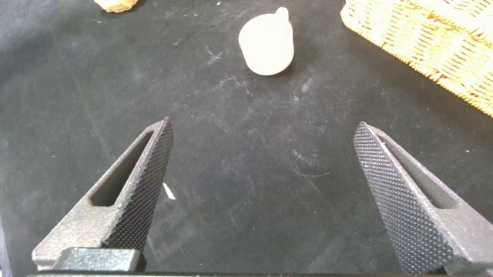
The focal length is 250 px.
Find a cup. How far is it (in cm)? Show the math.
Pixel: (268, 46)
Endpoints: (259, 15), (280, 72)
Size in pixels = √((280 - 259)² + (72 - 15)²) = 61 px
Real size ≈ 6.3 cm
Distance from the camera = focal length · real size / size in pixels = 250 · 6.3 / 61 = 25.8 cm
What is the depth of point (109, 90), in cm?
33.4
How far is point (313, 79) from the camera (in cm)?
26.7
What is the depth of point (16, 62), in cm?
40.6
